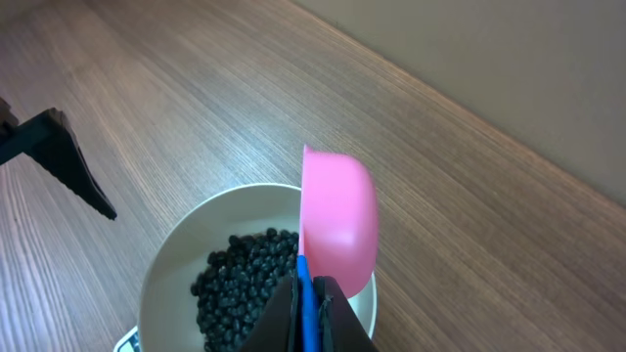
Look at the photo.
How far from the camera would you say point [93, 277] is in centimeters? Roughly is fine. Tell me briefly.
Close to 34 cm.
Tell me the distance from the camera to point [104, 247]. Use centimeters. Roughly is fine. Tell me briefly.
36 cm or so.
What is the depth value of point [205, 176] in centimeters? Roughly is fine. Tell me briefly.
Approximately 39 cm.
